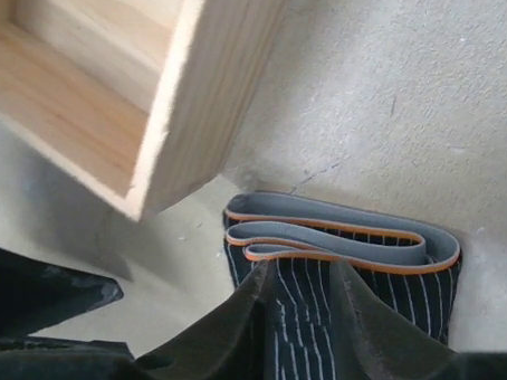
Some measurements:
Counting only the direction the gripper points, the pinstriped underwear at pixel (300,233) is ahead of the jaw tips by 0.019 meters.
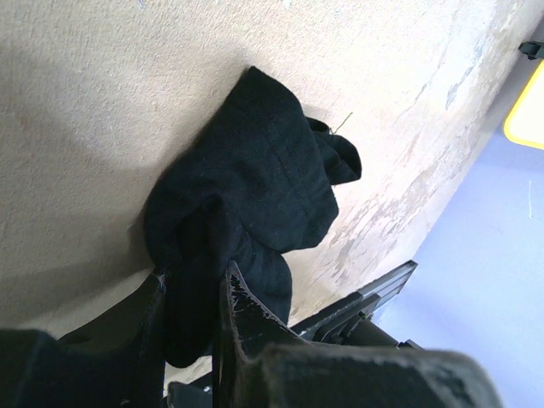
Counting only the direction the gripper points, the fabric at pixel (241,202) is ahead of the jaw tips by 0.019 meters.
